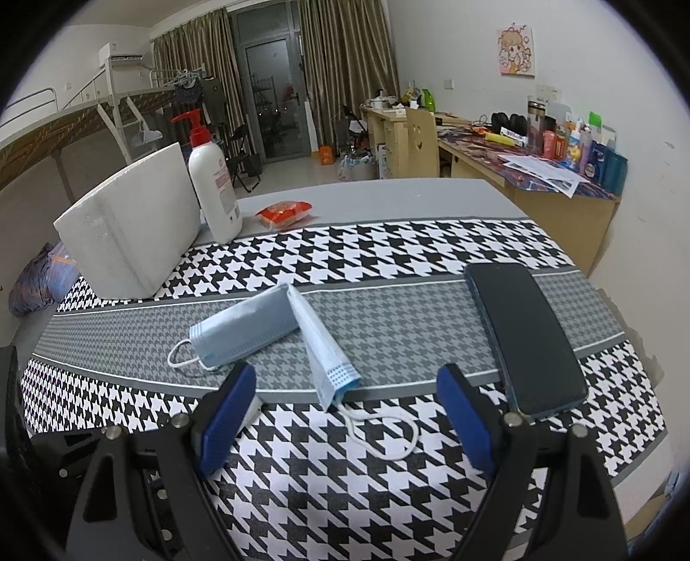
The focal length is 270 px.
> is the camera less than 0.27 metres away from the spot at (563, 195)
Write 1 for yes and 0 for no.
0
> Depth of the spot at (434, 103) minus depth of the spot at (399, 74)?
approximately -0.649 metres
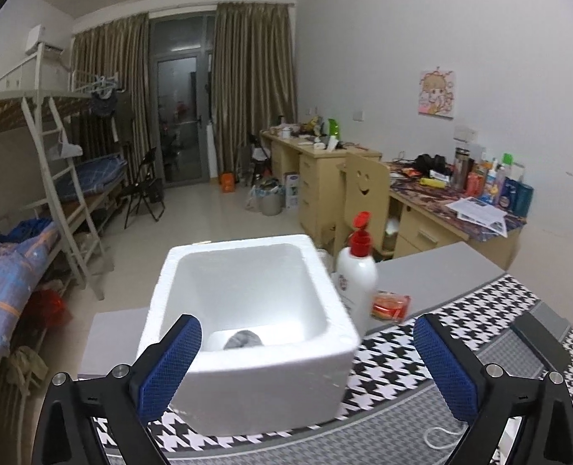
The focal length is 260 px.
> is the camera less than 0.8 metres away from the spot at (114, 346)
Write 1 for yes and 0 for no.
1
